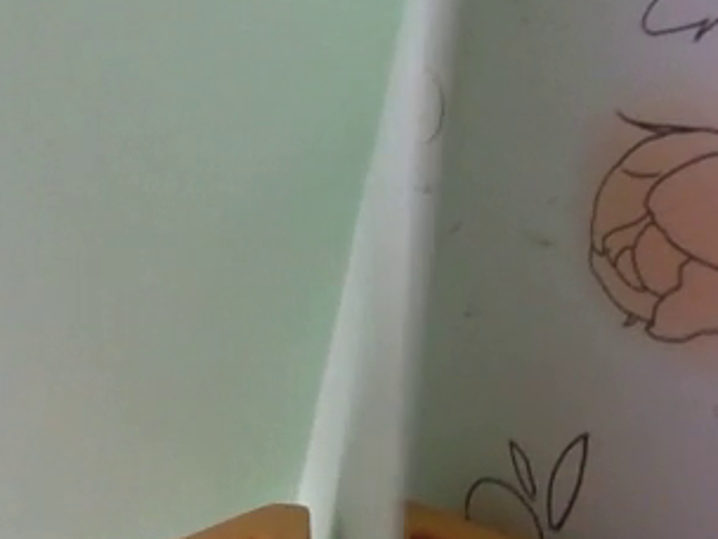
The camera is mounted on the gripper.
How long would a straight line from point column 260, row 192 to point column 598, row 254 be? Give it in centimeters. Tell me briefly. Somewhere around 3.4 cm.
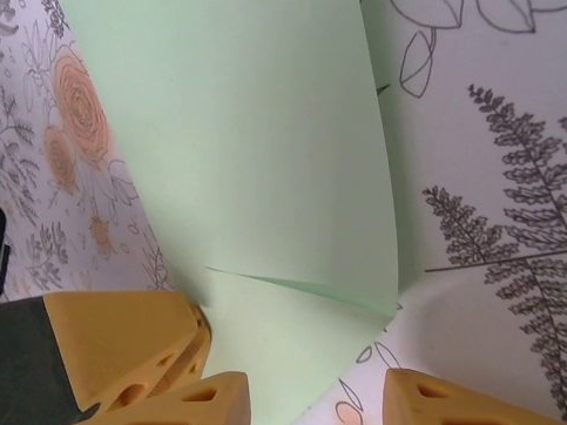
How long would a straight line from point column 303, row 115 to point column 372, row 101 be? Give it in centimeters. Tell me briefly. Somewhere around 1.8 cm.
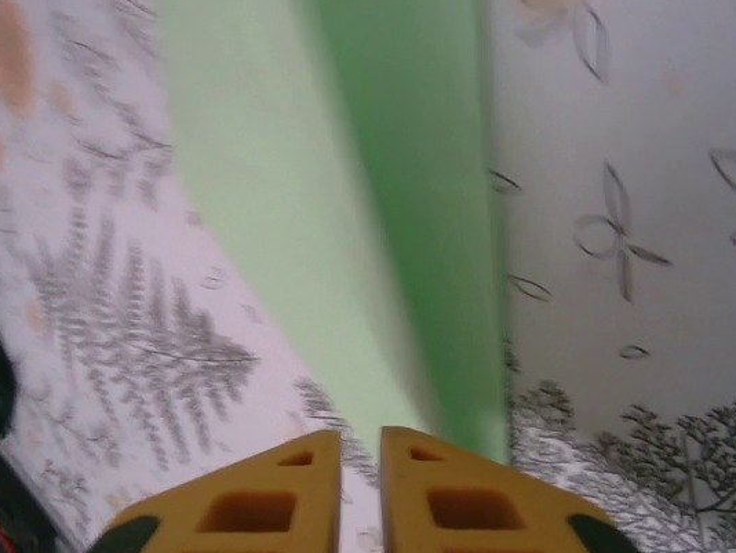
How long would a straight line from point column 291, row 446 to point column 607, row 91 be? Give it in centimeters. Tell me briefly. Somewhere around 7.2 cm.
